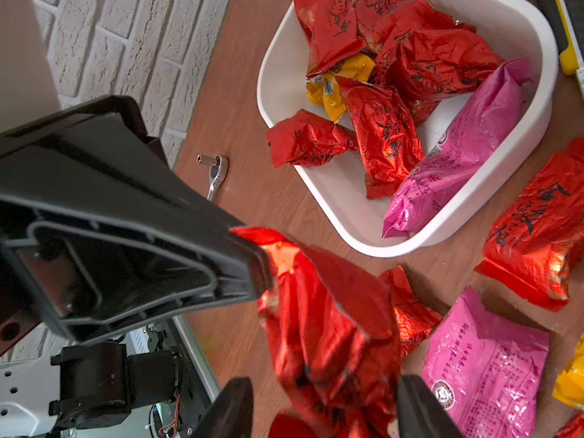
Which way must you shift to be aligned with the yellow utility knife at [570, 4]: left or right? right
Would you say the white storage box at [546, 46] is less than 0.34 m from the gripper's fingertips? yes
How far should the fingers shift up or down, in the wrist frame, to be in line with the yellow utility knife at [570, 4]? up by 0.101 m
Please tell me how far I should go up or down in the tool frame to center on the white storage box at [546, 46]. up by 0.082 m
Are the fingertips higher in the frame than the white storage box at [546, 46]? no
